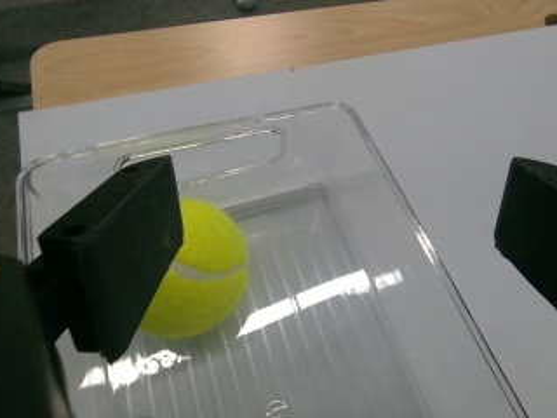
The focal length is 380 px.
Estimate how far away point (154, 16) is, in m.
1.31
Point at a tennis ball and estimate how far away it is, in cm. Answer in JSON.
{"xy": [202, 284], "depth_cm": 16.1}
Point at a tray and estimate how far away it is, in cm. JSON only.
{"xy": [348, 340], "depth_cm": 20.9}
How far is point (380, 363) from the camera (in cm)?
20.6
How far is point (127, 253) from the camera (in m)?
0.07
